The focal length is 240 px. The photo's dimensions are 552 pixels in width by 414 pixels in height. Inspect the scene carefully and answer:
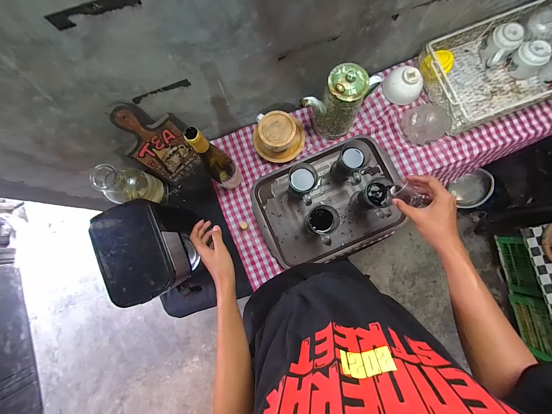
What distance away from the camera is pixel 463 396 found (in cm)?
20.0

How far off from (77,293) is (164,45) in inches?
65.51

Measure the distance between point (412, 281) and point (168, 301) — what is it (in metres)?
1.33

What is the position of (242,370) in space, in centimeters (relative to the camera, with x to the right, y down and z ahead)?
(-5.9, 28.5, 41.1)

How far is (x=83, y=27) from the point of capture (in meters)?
0.34

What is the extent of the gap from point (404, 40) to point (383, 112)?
0.605 feet

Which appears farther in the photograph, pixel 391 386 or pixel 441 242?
pixel 441 242

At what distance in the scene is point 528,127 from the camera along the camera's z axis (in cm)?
68.9

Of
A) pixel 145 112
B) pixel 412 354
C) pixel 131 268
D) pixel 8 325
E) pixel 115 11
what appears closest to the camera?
pixel 412 354

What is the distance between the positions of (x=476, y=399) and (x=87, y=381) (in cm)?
188.1

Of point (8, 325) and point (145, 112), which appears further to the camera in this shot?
point (8, 325)

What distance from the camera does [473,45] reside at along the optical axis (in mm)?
724

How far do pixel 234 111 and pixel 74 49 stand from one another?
1.205 ft

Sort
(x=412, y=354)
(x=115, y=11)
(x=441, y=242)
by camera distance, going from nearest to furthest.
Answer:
1. (x=412, y=354)
2. (x=115, y=11)
3. (x=441, y=242)

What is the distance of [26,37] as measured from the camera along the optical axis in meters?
0.33

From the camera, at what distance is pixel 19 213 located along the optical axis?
1916 millimetres

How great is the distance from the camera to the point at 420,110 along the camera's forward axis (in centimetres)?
66.3

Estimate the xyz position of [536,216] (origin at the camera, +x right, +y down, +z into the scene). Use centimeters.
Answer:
(112.5, 3.9, 102.0)

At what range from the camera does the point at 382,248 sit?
1.43 metres

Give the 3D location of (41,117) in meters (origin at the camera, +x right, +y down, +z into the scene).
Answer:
(-0.456, -0.174, 0.459)

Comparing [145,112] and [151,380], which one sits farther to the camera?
[151,380]

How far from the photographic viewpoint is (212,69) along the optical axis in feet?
1.65

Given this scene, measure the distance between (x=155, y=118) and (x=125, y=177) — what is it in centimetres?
18.3
